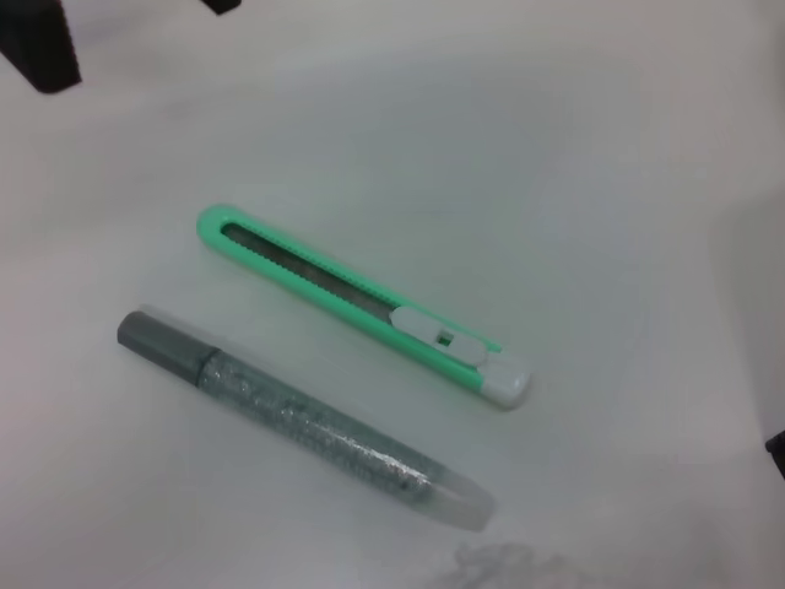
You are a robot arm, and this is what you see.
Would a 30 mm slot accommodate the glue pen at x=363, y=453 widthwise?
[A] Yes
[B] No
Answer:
[A] Yes
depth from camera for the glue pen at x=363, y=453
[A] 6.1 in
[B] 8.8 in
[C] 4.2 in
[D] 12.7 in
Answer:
[B] 8.8 in
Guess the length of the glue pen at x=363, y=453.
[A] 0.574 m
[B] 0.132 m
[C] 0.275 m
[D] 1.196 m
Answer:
[B] 0.132 m
